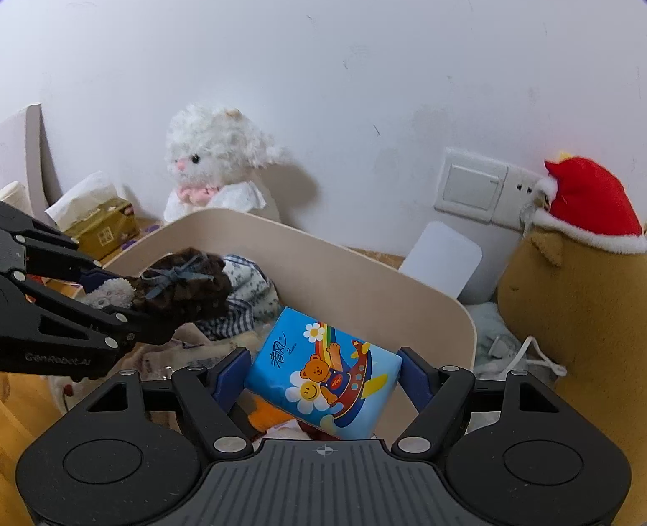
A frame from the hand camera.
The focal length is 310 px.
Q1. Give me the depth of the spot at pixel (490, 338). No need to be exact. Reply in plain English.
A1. 35 cm, roughly.

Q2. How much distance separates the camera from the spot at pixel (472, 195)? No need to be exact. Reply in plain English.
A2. Approximately 38 cm.

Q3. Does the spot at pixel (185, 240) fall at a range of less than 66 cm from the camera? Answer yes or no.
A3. Yes

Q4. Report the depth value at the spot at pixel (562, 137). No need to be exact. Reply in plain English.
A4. Maybe 29 cm.

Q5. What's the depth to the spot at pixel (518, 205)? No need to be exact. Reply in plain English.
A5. 37 cm from the camera.

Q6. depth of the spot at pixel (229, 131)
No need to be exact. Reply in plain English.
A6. It's about 31 cm away.

